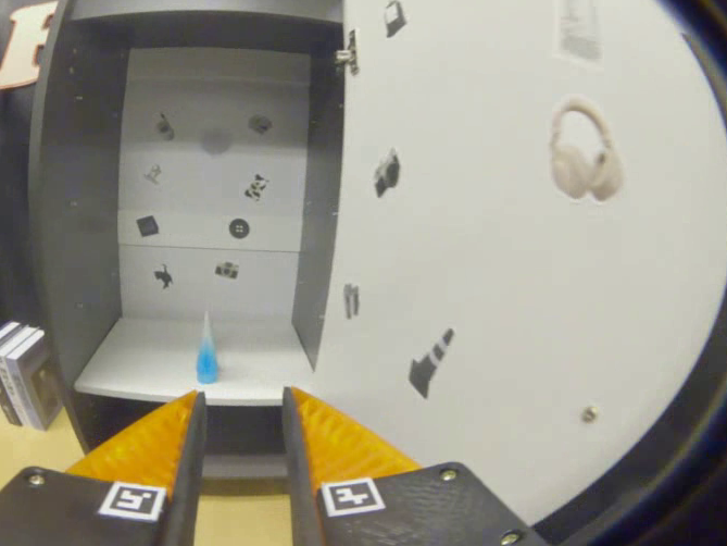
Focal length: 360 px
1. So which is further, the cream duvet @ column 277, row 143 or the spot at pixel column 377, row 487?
Not in view
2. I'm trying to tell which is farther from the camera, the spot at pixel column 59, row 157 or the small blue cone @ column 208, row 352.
The small blue cone @ column 208, row 352
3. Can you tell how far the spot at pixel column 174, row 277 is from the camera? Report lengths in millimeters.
591 mm
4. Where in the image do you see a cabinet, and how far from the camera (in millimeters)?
column 54, row 209, 283 mm
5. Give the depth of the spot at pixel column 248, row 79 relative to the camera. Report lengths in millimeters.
538 mm
